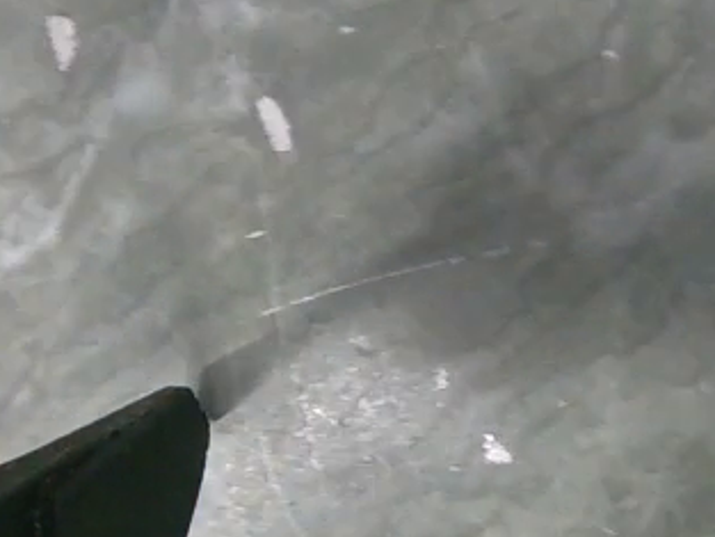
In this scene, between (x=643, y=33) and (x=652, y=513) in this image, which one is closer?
(x=643, y=33)

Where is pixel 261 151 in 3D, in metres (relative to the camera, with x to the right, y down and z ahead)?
(-0.014, -0.017, 0.140)

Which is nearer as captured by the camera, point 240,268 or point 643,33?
point 643,33

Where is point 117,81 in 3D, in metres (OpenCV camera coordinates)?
(-0.034, -0.027, 0.139)

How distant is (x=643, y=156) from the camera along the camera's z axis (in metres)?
0.13

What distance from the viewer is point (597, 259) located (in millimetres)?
139

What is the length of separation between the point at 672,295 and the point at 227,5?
80 mm

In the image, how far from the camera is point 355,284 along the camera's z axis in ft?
0.48

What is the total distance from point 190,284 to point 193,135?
2.5cm

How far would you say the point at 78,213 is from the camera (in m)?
0.15

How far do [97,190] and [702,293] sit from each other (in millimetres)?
96

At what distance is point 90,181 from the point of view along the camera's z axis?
146 mm

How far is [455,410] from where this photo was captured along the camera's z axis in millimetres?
153

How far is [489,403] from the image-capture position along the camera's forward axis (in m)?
0.15

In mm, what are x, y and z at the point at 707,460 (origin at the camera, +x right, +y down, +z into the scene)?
(62, 34, 151)

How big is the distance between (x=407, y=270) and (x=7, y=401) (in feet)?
0.24

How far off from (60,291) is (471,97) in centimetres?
7.4

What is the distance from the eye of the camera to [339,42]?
13.2 cm

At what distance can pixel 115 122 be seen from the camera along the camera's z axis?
0.14 meters
